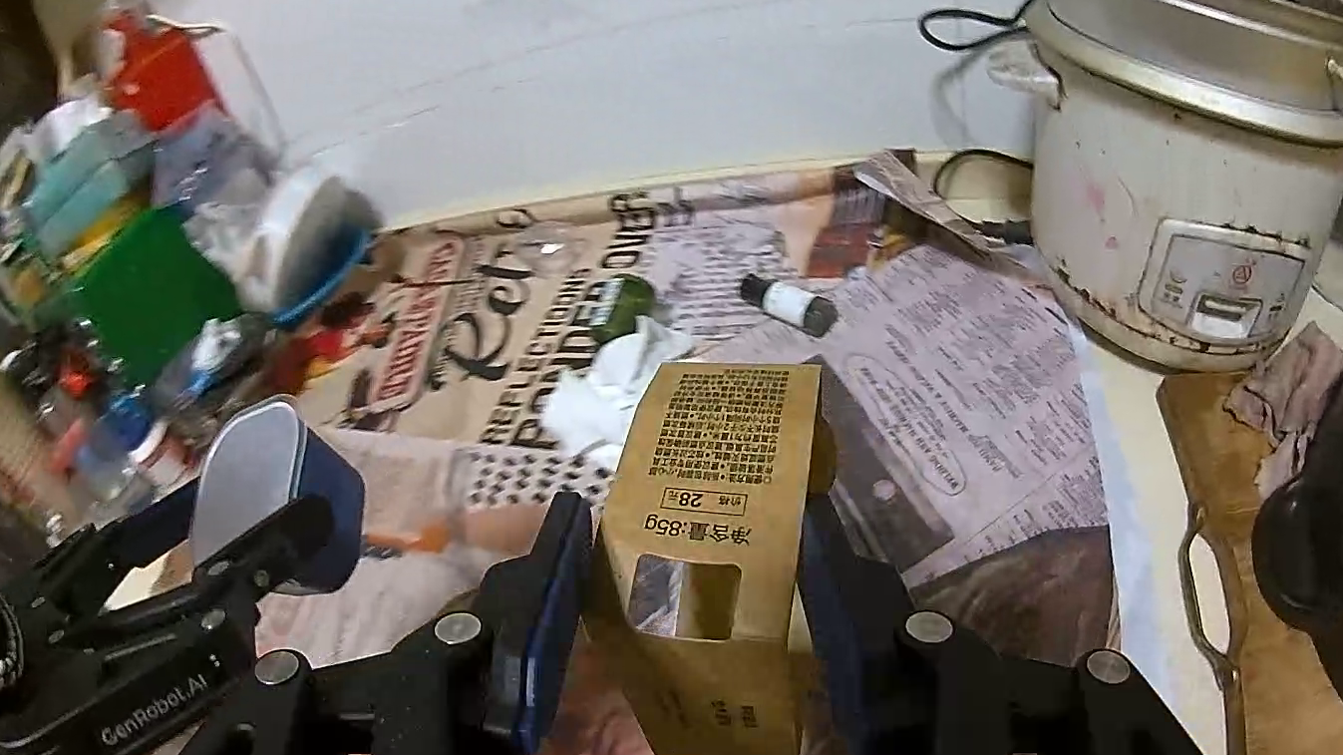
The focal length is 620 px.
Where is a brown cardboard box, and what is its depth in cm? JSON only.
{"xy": [723, 420], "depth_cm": 12.8}
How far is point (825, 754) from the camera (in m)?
0.236
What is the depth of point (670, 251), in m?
0.549
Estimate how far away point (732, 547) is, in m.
0.105
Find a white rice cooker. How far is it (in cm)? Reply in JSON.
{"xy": [1191, 200], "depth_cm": 23.1}
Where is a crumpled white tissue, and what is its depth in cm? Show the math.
Position in the image: (603, 380)
Edges: (567, 454), (654, 319)
Size in pixels = sqrt((654 - 567)^2 + (454 - 319)^2) = 161 px
True size ≈ 11.2 cm
Depth = focal length * true size / size in pixels = 620 * 11.2 / 161 = 43.1 cm
